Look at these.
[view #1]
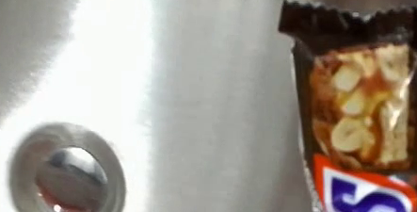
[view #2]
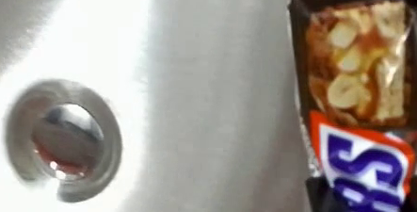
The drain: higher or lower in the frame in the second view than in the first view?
Higher
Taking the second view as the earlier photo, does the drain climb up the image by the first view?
No
